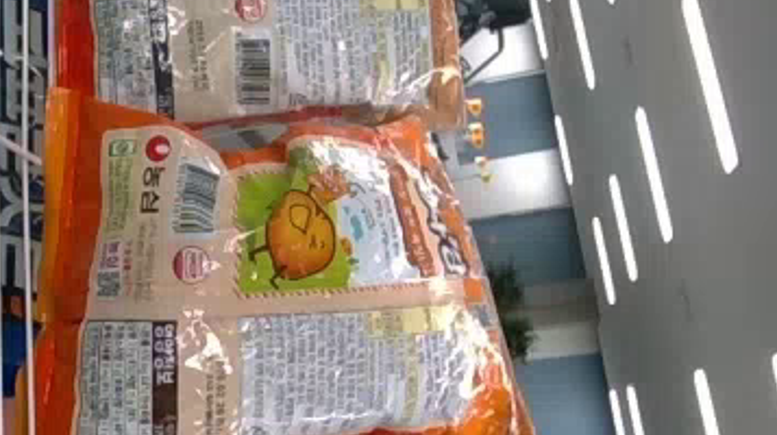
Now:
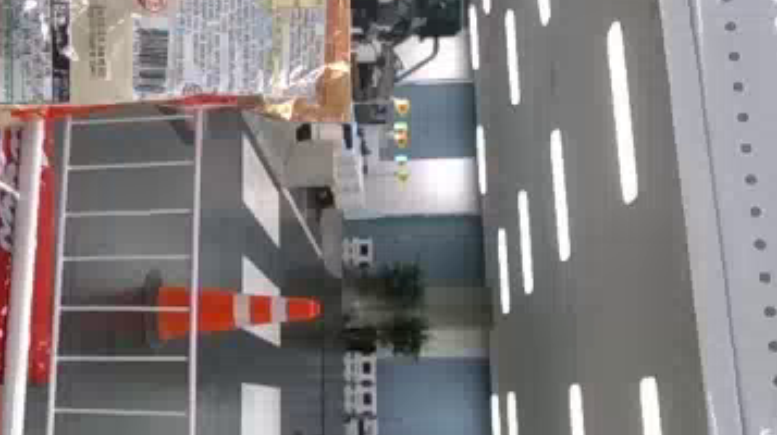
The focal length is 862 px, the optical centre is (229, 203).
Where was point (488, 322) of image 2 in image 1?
[594, 315]
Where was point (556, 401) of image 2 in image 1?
[679, 389]
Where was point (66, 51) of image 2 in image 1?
[168, 67]
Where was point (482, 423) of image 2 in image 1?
[602, 420]
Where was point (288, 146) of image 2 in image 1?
hidden
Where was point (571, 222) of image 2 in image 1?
[669, 201]
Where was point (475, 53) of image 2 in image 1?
[542, 42]
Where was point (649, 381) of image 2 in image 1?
out of view
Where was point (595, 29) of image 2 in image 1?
out of view
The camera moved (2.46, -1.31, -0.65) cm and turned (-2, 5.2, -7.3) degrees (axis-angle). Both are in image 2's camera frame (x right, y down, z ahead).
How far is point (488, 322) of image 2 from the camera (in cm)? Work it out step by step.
Match in image 1: (594, 315)
Lens distortion: small
Corrected for the turn = (594, 315) rotated by (2, -5.2, 7.3) degrees = (489, 320)
Parallax in y = 320 - 322 = -2 px, too small to triangulate
Depth ≈ 705.6 cm
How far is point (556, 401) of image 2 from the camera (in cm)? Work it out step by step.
Match in image 1: (679, 389)
Lens distortion: small
Corrected for the turn = (679, 389) rotated by (2, -5.2, 7.3) degrees = (557, 399)
Parallax in y = 399 - 401 = -2 px, too small to triangulate
Depth ≈ 587.5 cm
